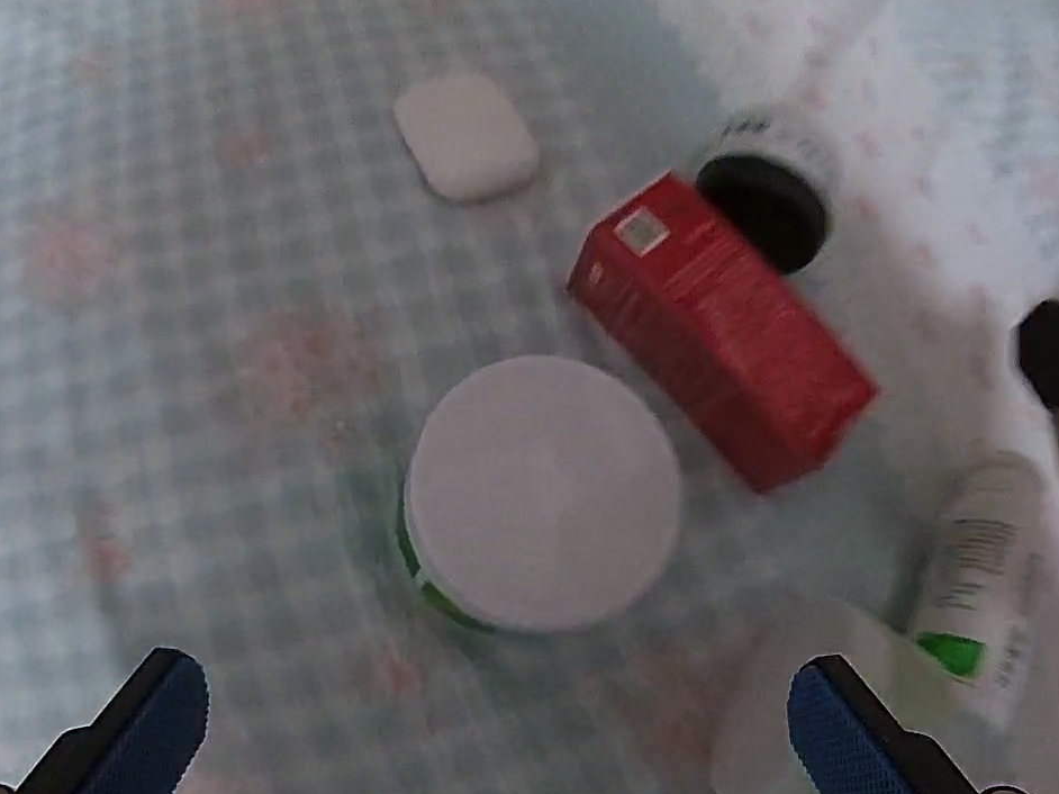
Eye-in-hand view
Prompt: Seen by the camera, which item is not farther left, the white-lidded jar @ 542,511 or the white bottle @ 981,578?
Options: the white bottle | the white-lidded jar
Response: the white bottle

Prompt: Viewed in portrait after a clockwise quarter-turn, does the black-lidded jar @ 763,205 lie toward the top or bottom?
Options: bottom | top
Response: bottom

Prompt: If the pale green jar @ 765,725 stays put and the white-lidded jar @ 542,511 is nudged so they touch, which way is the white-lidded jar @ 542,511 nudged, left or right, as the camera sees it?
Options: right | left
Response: right

